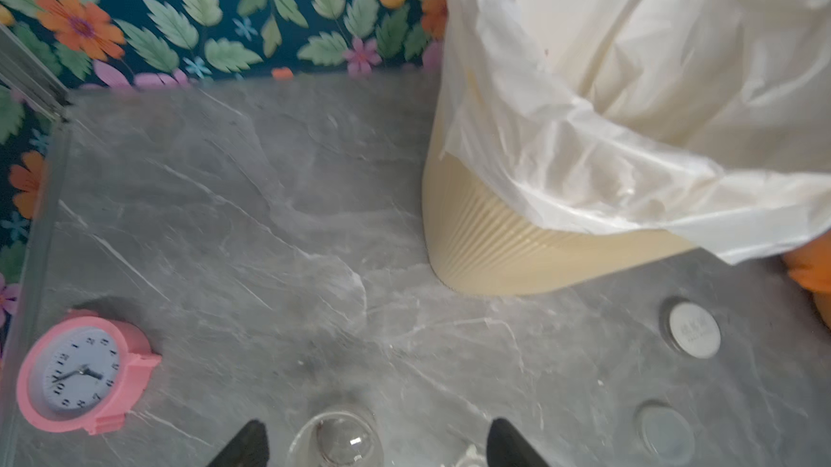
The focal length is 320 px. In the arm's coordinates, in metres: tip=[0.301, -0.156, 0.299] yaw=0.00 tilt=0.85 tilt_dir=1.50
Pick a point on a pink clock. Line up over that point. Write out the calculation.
Pink clock: pixel (89, 364)
Going straight down, the gripper lands at: (366, 402)
Error right in the picture ≈ -0.290 m
Error up in the picture ≈ 0.037 m
Picture right, in the arm's axes = (cos(yaw), sin(yaw)) = (cos(0.00), sin(0.00)) = (1.000, 0.000)
Picture up, in the arm's axes = (-sin(yaw), cos(yaw)) = (0.000, 1.000)
Move = error right × picture right + error up × picture up = -0.290 × (1.000, 0.000) + 0.037 × (0.000, 1.000) = (-0.290, 0.037) m
Goal = tip + move = (0.301, -0.156) + (-0.290, 0.037) = (0.011, -0.119) m
Distance to move = √((-0.290)² + 0.037²) = 0.292 m
Lined up already (within 0.02 m)? 0.292 ≥ 0.02, so no
